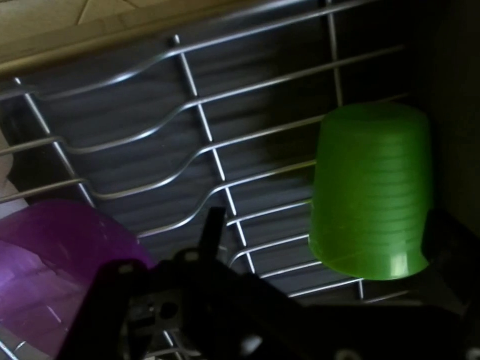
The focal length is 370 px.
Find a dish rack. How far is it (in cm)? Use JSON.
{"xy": [152, 158], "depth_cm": 24.1}
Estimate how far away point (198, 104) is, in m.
0.224
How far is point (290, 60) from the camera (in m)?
0.221
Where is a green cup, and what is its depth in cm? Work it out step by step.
Position in the image: (372, 203)
Edges: (366, 278), (380, 102)
Size in the image = √((380 - 366)² + (278 - 102)²) = 177 px
Actual size ≈ 9.9 cm
Distance from the camera = focal length × actual size / size in the image = 370 × 9.9 / 177 = 20.7 cm
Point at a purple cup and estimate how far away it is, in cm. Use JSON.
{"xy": [74, 239], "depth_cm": 19.3}
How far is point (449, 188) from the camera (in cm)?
19.1
